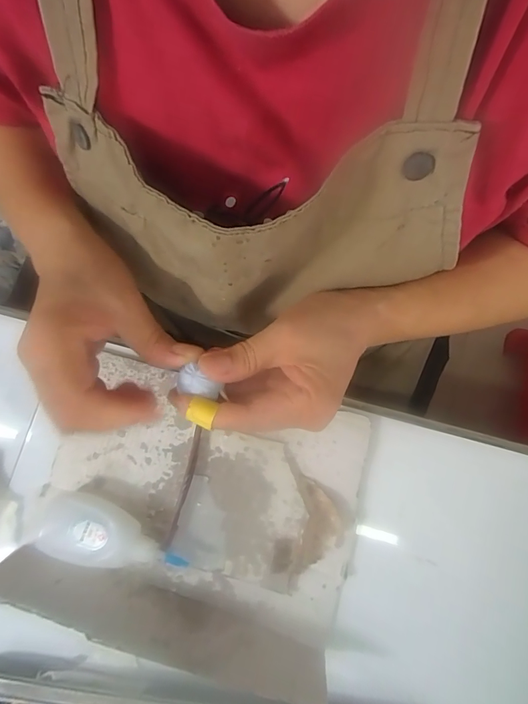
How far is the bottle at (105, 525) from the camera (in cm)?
28.2
